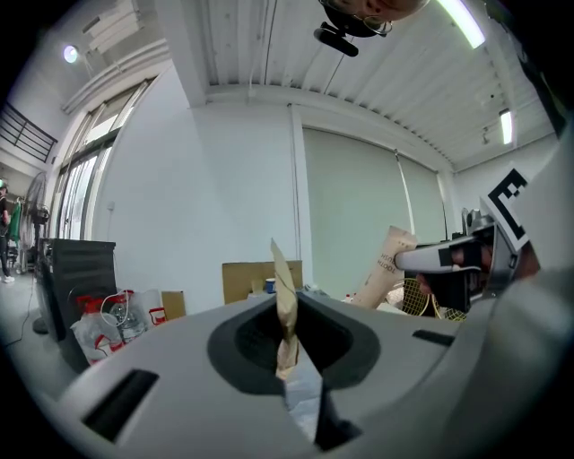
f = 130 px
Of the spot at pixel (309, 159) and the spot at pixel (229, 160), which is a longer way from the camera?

spot at pixel (309, 159)

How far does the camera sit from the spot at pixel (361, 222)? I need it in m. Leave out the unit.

1.4

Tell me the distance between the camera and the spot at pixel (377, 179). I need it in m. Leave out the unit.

1.6

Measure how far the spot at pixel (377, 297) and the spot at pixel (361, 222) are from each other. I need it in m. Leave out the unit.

1.4

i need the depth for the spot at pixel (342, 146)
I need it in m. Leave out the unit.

1.5

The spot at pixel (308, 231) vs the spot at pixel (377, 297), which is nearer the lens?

spot at pixel (377, 297)

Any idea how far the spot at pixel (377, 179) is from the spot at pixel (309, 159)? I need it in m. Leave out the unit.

1.0

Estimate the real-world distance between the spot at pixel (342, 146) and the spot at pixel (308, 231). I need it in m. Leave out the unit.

1.3

